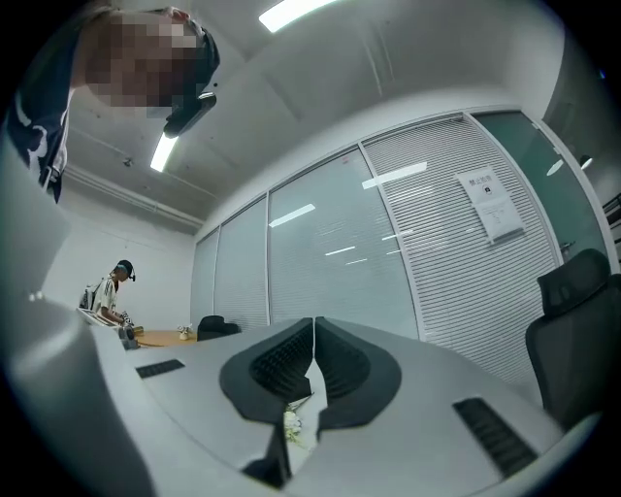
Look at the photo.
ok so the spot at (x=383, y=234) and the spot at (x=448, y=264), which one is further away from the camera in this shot the spot at (x=383, y=234)
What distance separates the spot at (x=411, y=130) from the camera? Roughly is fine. approximately 91 cm
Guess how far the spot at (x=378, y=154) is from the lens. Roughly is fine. approximately 101 cm
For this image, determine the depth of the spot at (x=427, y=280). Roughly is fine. approximately 67 cm
